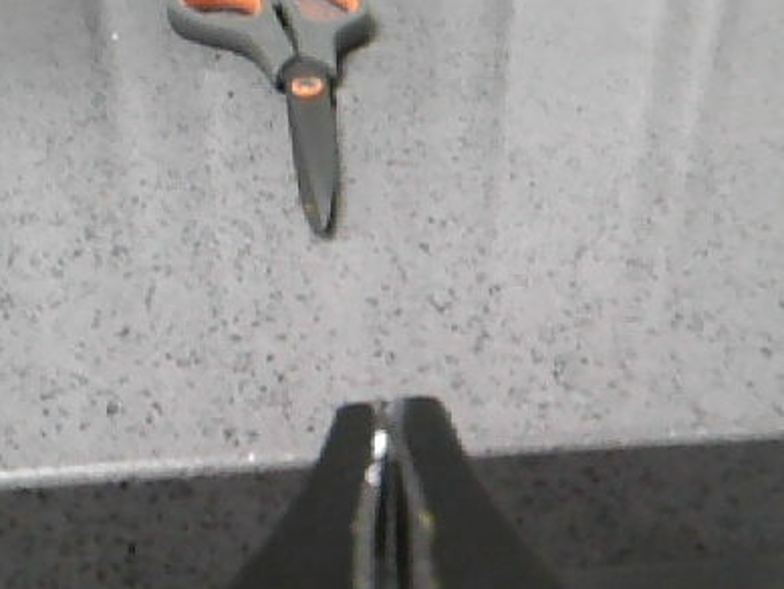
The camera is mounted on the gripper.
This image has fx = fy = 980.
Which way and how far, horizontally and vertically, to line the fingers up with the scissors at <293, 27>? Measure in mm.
The offset is 33 millimetres to the left and 1 millimetre up.
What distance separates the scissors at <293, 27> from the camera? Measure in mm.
The depth is 378 millimetres.
